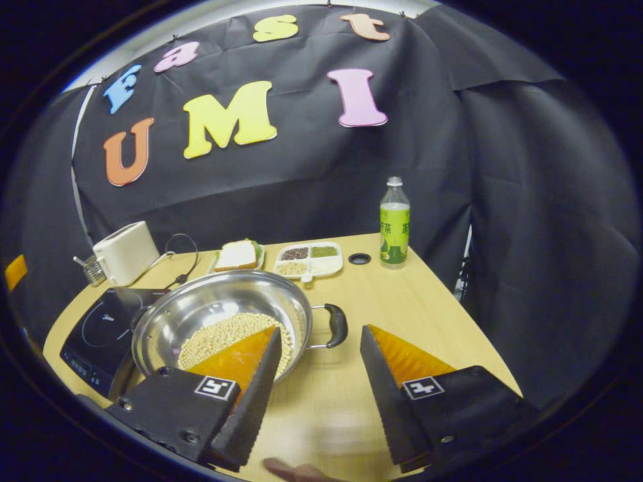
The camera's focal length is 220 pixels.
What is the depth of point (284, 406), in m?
0.19
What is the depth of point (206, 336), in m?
0.29
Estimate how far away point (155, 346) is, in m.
0.23
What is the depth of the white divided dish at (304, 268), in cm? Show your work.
True size ≈ 16.3 cm
Opposite edges: (275, 266), (342, 258)
Size in pixels = √((342 − 275)² + (266 − 258)²) = 67 px
Depth = focal length × true size / size in pixels = 220 × 16.3 / 67 = 53.5 cm
